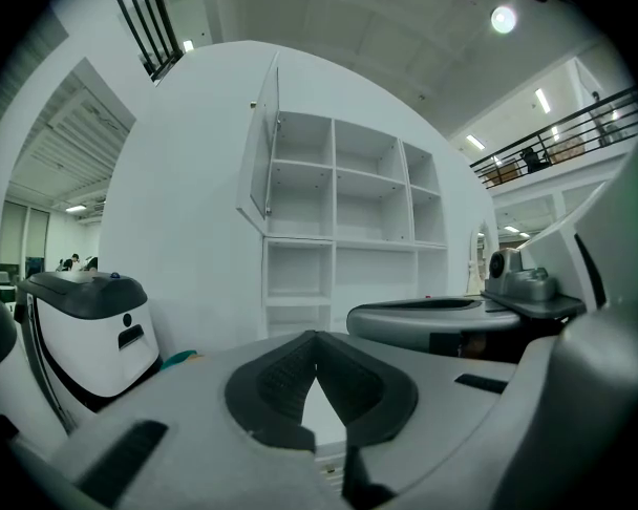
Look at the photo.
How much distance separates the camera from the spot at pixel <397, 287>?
95.3 cm
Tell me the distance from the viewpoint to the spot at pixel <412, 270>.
98.7 cm
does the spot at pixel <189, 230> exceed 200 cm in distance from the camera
no
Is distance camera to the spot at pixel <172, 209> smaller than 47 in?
yes
